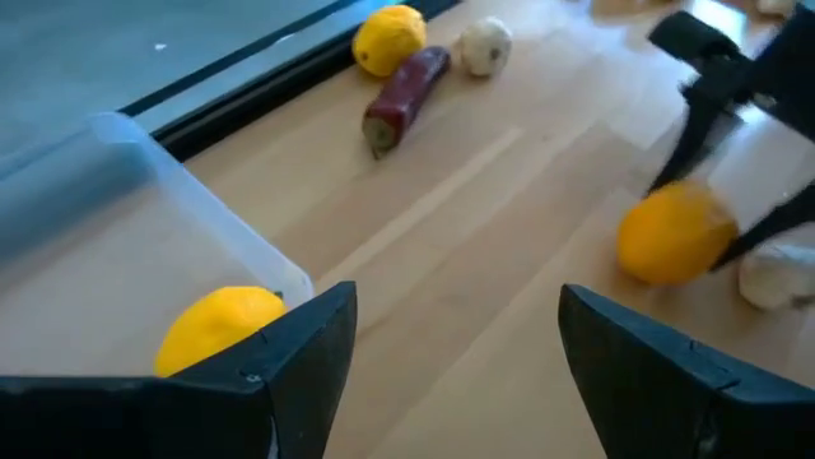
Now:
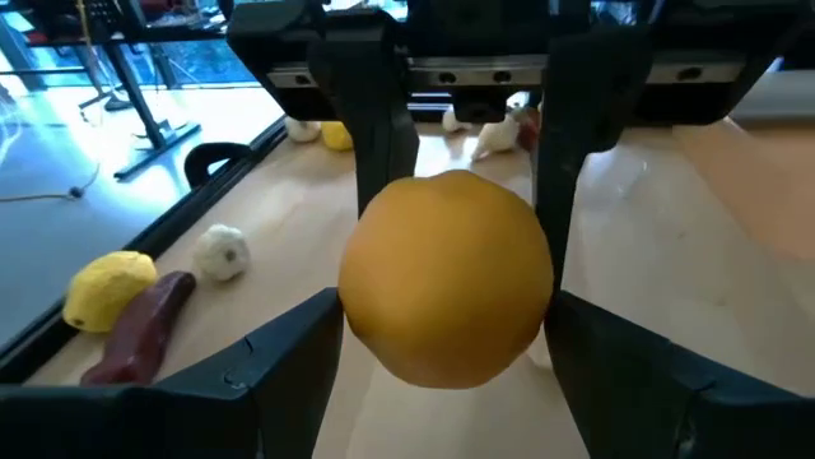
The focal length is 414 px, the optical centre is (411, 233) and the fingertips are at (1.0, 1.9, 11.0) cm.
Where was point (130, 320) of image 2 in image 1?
[404, 75]
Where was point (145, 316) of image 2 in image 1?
[419, 77]
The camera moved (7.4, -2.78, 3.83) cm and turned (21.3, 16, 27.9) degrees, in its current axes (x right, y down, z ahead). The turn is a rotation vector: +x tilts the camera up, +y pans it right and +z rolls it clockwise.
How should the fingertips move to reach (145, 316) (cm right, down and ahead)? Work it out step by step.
Match in image 1: (419, 77)
Lens distortion: small
Without the rotation = (419, 77) rotated by (-21.3, -16, -27.9) degrees = (270, 271)
Disparity in x = 270 − 145 = 125 px
Pixels from centre = 270 − 411 = -141 px
Depth = (focal length × move right − pixels from centre × move ahead) ÷ disparity = (414 × 7.4 − (-141) × 3.83) ÷ 125 = (3063.6 − (-540.03)) ÷ 125 = 3603.63 ÷ 125 = 28.8 cm
Right of the camera ≈ -18.7 cm
Down from the camera ≈ 5.9 cm
From the fingertips = (right, down, depth) − fingertips = (-18.7, 5.9, 28.8) − (1.0, 1.9, 11.0) = (-19.7, 4.0, 17.8) cm
Would the fingertips close on that exact spot? no
